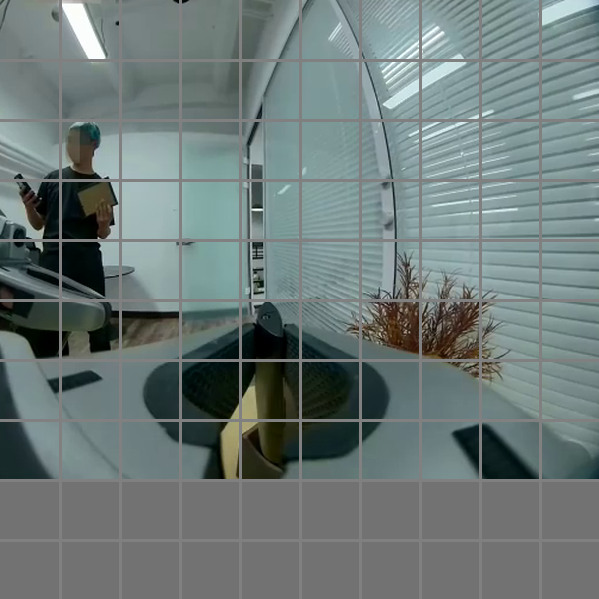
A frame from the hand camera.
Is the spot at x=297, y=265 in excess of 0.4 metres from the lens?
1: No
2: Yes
2
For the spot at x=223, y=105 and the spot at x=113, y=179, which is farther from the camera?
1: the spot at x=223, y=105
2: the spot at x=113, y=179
1
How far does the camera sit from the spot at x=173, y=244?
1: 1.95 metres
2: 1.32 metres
1
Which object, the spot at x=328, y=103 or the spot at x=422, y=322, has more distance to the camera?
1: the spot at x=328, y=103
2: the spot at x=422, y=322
1
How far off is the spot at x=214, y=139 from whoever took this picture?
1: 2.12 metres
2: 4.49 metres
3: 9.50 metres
1
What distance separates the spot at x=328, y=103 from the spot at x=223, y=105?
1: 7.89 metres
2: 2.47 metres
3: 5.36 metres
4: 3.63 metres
2
